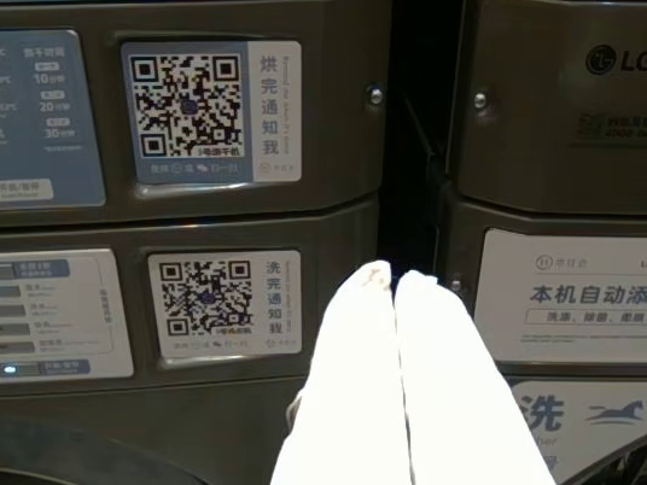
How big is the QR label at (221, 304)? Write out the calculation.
Real size ≈ 10.0 cm
Endpoints: (154, 307), (299, 302)
Size in the image = √((299 − 154)² + (307 − 302)²) = 145 px
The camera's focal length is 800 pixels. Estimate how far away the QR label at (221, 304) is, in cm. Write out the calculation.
Distance = focal length × real size / size in the image = 800 × 10.0 / 145 = 55.2 cm
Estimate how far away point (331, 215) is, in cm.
52.4
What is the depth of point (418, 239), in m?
0.59
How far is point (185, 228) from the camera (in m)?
0.51
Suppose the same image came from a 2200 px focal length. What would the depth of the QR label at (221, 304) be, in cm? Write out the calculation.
Distance = focal length × real size / size in the image = 2200 × 10.0 / 145 = 151.7 cm
